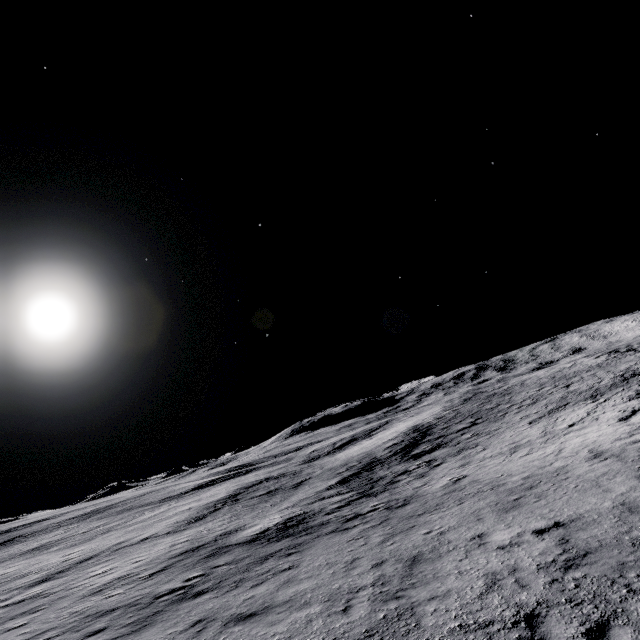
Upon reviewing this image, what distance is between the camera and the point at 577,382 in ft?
102

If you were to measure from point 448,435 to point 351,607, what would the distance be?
911 inches

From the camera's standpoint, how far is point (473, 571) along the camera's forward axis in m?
8.19

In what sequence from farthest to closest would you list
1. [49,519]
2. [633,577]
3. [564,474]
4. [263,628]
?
[49,519], [564,474], [263,628], [633,577]

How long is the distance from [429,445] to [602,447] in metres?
14.0

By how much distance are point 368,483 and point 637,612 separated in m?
17.7

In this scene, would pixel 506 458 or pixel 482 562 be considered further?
pixel 506 458

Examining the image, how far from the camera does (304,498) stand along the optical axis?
22.7 metres

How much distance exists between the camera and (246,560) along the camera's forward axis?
13156 millimetres

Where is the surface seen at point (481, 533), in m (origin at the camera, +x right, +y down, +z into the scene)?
(5.11, 6.76, 10.12)

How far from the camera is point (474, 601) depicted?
7055mm

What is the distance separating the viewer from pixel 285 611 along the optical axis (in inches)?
338

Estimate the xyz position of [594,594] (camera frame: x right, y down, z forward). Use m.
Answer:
(5.39, 5.39, 6.28)

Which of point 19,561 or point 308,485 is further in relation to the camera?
point 19,561

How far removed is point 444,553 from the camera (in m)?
9.55

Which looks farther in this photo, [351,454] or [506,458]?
[351,454]

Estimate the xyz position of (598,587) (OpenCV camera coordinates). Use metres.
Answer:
(5.60, 5.38, 6.43)

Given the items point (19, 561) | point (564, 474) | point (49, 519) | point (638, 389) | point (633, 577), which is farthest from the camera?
point (49, 519)

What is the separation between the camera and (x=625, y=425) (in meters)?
16.7

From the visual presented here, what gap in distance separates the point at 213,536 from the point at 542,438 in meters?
20.4

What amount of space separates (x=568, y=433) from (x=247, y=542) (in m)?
18.9

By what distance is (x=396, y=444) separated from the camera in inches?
1251

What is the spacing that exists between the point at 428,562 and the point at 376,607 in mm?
2345
